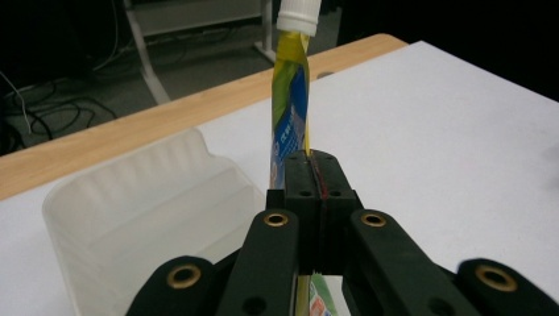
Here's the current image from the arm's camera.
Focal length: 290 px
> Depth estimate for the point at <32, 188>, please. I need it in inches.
I'd estimate 13.1 inches.
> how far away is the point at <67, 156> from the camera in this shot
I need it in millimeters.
Looks like 367 millimeters.
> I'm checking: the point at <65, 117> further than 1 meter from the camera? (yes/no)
yes
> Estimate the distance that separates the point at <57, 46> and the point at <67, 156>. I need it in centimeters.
That's roughly 125.8 centimeters.
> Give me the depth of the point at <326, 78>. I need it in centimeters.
Maybe 48.3 centimeters.
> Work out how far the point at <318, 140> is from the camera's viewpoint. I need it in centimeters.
Looks like 38.2 centimeters.
